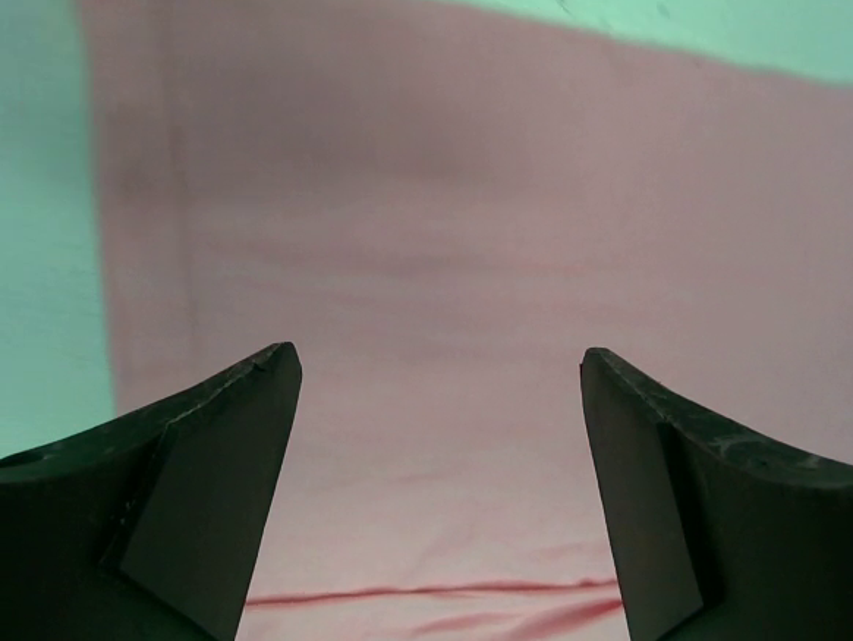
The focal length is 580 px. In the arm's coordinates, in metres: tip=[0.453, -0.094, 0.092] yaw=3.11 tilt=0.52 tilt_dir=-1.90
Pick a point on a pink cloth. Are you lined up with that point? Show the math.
Pink cloth: at (444, 197)
Where the gripper would land: (413, 266)
Offset right in the image ≈ 0.012 m
Offset up in the image ≈ 0.026 m
Image right, in the arm's axes = (cos(yaw), sin(yaw)) = (cos(3.11), sin(3.11)) = (-1.000, 0.032)
Image up, in the arm's axes = (-sin(yaw), cos(yaw)) = (-0.032, -1.000)
Move = offset right × image right + offset up × image up = 0.012 × (-1.000, 0.032) + 0.026 × (-0.032, -1.000) = (-0.013, -0.026) m
Target = tip + move = (0.453, -0.094) + (-0.013, -0.026) = (0.440, -0.120) m
Length of the move = √((-0.013)² + (-0.026)²) = 0.029 m
Lined up (within 0.02 m)? 0.029 ≥ 0.02, so no
